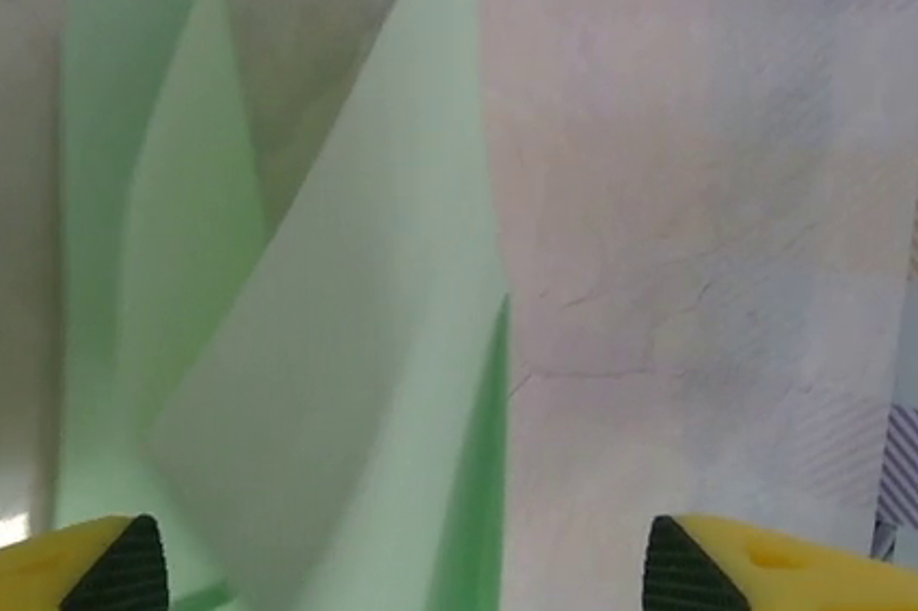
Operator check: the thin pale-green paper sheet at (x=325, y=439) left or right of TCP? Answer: Left.
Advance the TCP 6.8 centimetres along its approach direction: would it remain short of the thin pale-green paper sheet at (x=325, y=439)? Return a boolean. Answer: False
